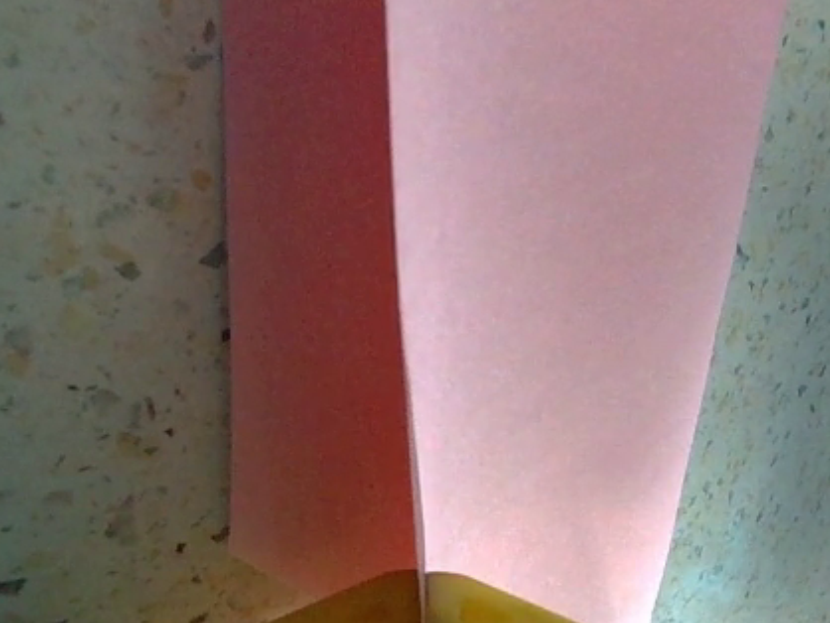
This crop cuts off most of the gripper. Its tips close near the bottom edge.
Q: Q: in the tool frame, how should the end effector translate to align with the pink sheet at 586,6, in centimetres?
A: right: 2.0, up: 6.5
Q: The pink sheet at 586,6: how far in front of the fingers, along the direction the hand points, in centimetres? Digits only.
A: 3.9
